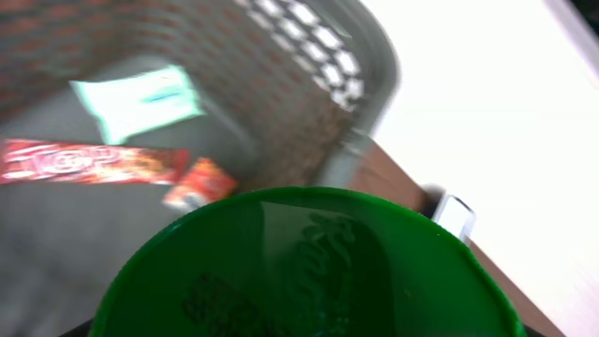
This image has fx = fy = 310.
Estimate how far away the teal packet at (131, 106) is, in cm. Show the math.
Real span ≈ 13.6 cm
Edge pixels: (90, 113), (198, 96)
Apparent span = √((198 - 90)² + (113 - 96)²) = 109 px
Depth = focal length × real span / apparent span = 310 × 13.6 / 109 = 38.7 cm
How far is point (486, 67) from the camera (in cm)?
49.6
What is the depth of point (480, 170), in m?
0.62
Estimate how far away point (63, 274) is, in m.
0.30
